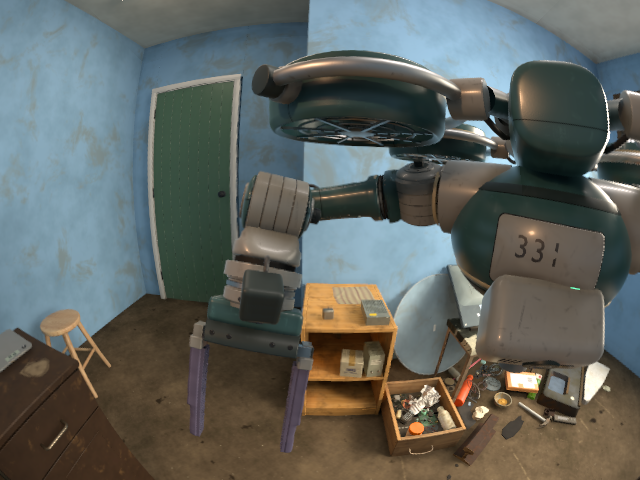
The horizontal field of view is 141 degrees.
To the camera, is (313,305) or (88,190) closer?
(313,305)

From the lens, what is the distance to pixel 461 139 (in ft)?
1.325

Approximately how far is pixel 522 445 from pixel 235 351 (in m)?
1.859

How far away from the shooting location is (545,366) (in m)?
0.153

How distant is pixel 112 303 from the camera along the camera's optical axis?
5.777 feet

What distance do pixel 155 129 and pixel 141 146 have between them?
0.253m

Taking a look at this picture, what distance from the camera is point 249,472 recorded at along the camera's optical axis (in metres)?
0.763

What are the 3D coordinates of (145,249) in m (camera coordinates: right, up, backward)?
(-1.751, -0.095, -2.204)

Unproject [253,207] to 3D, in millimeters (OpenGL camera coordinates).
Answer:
(-54, 27, -206)

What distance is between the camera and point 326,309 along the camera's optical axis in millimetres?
1065

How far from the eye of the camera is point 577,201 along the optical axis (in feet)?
0.540

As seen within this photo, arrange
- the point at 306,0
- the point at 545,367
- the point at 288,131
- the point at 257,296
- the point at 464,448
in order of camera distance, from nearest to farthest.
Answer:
the point at 257,296, the point at 545,367, the point at 288,131, the point at 464,448, the point at 306,0

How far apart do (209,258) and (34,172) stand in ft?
5.385

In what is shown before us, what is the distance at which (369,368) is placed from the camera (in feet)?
3.485

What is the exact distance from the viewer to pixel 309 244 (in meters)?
1.404

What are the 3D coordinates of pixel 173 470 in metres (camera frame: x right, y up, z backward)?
(-0.635, -0.999, -0.679)

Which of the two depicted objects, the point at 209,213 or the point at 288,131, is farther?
the point at 209,213

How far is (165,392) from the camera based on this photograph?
1.137 m

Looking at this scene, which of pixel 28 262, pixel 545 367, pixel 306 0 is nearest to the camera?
pixel 545 367

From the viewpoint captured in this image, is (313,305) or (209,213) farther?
(209,213)

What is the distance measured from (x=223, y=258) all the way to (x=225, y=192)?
0.574m

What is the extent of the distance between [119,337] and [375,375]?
189.8 centimetres

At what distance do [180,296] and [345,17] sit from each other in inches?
103.81
